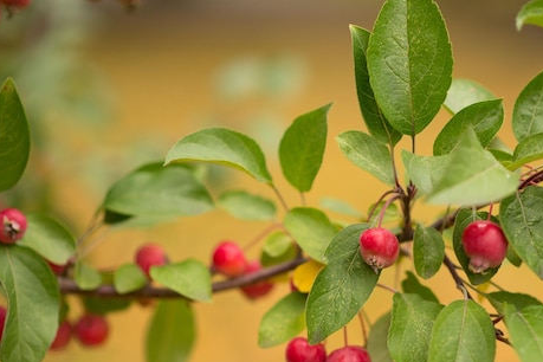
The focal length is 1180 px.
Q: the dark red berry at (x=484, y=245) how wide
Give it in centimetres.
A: 1.5 cm
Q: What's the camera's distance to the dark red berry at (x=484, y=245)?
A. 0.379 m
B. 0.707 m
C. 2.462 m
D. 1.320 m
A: A. 0.379 m
